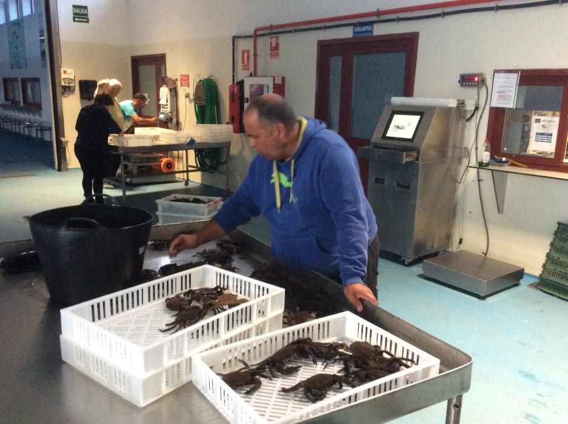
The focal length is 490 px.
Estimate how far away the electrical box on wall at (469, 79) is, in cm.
428.1
